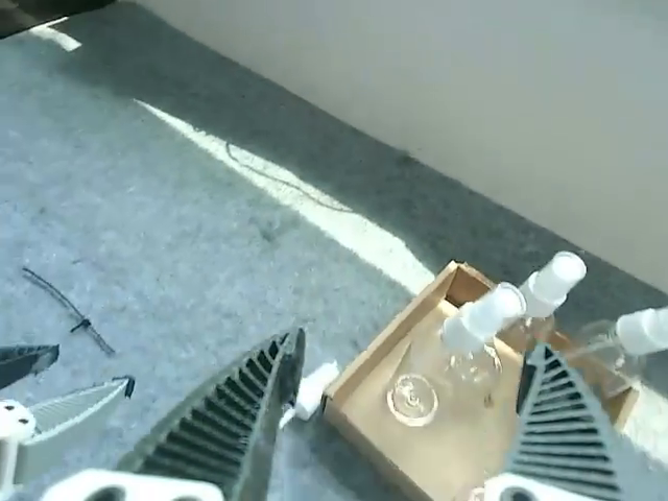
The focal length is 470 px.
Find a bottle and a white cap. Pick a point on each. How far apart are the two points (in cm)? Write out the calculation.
Bottle: pixel (451, 364), depth: about 26.8 cm
White cap: pixel (546, 289), depth: about 25.1 cm
Difference in the image plane: about 6.4 cm
Depth difference = 26.8 - 25.1 = 1.7 cm
Distance = sqrt(difference in the image plane^2 + depth difference^2) = sqrt(6.4^2 + 1.7^2) = 6.6 cm
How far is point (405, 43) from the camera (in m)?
0.420
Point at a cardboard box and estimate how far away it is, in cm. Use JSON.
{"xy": [436, 461], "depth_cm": 31.2}
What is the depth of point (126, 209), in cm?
41.4
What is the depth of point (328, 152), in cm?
48.6
